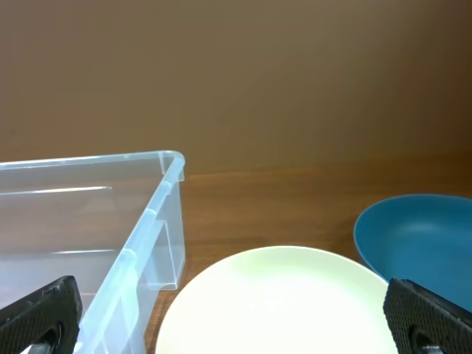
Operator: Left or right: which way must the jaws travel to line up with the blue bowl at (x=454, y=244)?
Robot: right
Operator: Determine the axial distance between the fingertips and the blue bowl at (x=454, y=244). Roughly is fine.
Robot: 24 centimeters
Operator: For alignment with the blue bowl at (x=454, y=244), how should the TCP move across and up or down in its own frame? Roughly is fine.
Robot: right by 26 centimeters, then down by 16 centimeters
